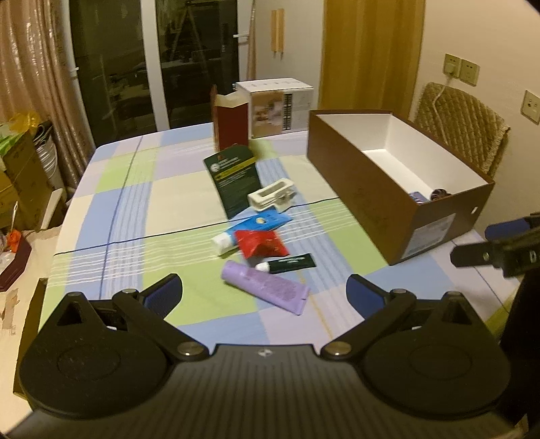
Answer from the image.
> which one is more distant the purple tube at (x=266, y=287) or the spot at (x=332, y=205)
Tell me briefly.
The spot at (x=332, y=205) is deeper.
> which one is more distant the spot at (x=402, y=129) or the spot at (x=175, y=41)
Tell me briefly.
The spot at (x=175, y=41) is deeper.
> which one is more distant the spot at (x=153, y=97) or the spot at (x=366, y=170)
Tell me briefly.
The spot at (x=153, y=97) is deeper.
> which one is more distant the spot at (x=441, y=173) or the spot at (x=431, y=264)
Tell me briefly.
The spot at (x=441, y=173) is deeper.
> How far apart, point to point, are the purple tube at (x=266, y=287) and the spot at (x=366, y=170), in metres? Tell me briefly.
My estimate is 0.224 meters.
> Give the 3D distance separating the spot at (x=441, y=173) and the spot at (x=431, y=264). Use metres. Tell me briefly.
Roughly 0.234 meters in a straight line.
